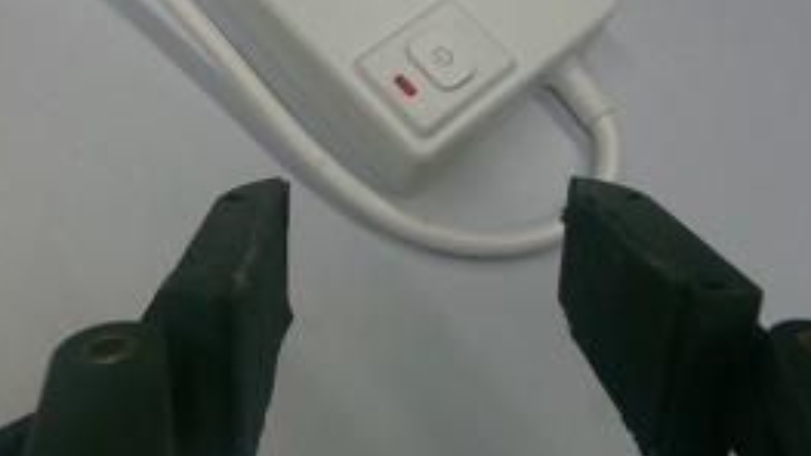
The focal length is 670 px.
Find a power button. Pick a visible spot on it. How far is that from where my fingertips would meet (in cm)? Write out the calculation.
Where the fingertips would meet: pixel (418, 229), depth ~ 11.2 cm
Power button: pixel (436, 50), depth ~ 18.1 cm
Ahead = object depth - fingertip depth = 18.1 - 11.2 = 6.9 cm
Right of the fingertips ~ 1.0 cm
Down from the fingertips ~ -4.4 cm
Distance = sqrt(ahead**2 + right**2 + down**2) = sqrt(6.9**2 + 1.0**2 + (-4.4)**2) = 8.2 cm
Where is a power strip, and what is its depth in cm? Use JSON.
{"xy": [417, 7], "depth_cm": 18.9}
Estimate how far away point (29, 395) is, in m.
0.161
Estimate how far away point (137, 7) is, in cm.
20.6
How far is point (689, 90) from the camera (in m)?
0.221
